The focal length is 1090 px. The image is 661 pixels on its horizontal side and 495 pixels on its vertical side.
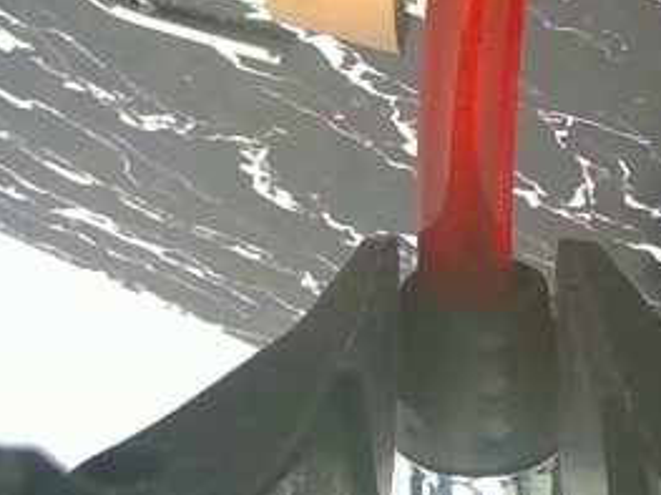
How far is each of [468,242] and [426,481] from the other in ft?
0.105

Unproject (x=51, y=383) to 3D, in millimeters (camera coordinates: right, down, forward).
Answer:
(-182, 88, 781)

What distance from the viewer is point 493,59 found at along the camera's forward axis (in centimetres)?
12.9

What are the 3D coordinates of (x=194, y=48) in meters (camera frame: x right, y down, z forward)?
(-0.051, -0.077, 0.428)

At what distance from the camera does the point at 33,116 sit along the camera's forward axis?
0.537m

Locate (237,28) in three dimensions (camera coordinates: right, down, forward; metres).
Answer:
(-0.033, -0.080, 0.400)

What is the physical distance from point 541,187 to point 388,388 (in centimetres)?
32.4

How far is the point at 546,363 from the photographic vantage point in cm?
14.0

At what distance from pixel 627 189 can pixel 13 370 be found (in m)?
0.491

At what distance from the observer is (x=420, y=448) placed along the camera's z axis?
144 mm

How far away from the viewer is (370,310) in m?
0.116

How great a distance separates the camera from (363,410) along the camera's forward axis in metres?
0.101

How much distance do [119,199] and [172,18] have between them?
0.213 metres

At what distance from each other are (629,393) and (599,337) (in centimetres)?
1.5

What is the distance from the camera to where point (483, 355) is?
0.462 ft

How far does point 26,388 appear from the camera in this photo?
77.4cm

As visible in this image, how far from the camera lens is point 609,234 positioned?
0.454 metres
